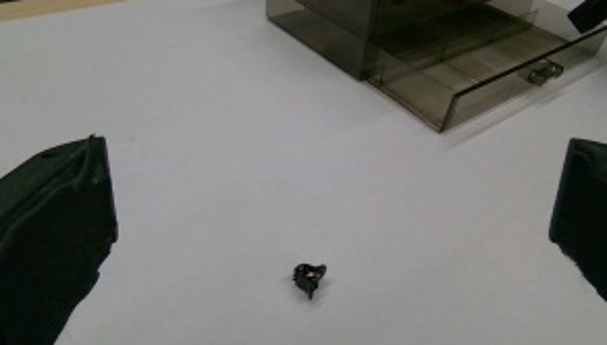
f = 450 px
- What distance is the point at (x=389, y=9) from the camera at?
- 32.1 centimetres
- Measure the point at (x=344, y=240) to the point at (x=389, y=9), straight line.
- 18.1 centimetres
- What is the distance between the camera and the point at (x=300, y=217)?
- 24.1 centimetres
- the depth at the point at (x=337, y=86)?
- 34.3 centimetres
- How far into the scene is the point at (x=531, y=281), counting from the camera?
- 22.1 centimetres
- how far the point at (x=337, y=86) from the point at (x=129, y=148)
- 15.8 centimetres
